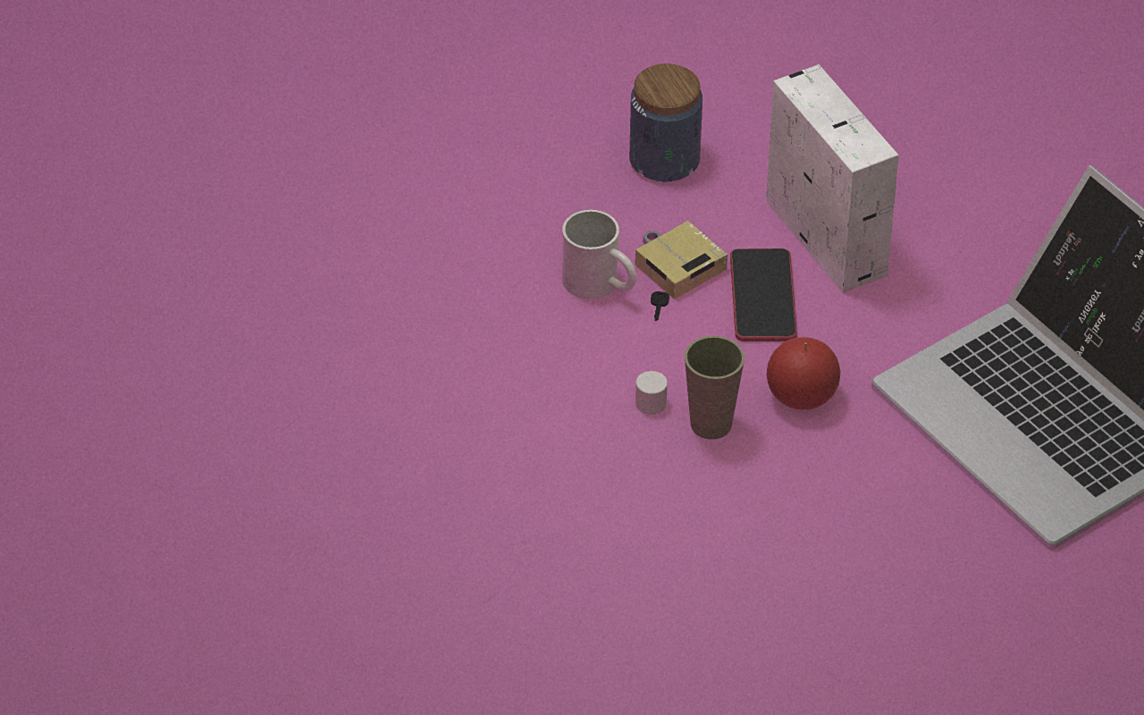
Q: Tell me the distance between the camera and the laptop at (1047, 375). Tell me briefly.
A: Roughly 452 centimeters from the viewpoint.
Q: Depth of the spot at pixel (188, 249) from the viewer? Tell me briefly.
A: Maybe 467 centimeters.
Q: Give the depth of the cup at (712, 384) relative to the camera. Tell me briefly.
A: Looks like 439 centimeters.
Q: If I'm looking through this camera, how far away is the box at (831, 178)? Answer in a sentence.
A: It's 454 centimeters away.
